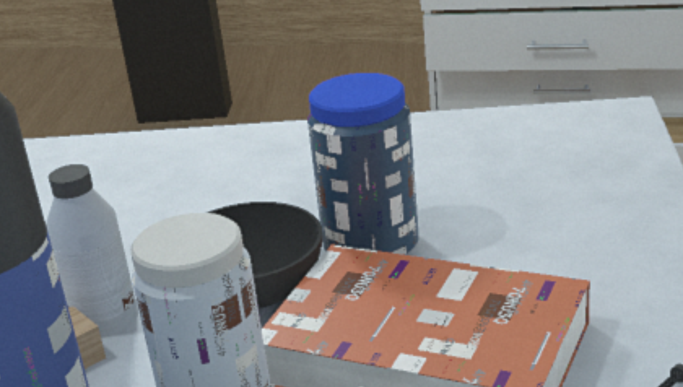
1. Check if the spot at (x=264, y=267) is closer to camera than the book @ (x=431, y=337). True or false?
false
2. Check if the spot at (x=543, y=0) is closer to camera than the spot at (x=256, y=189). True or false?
false
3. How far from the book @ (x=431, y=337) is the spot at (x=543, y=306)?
about 8.0 cm
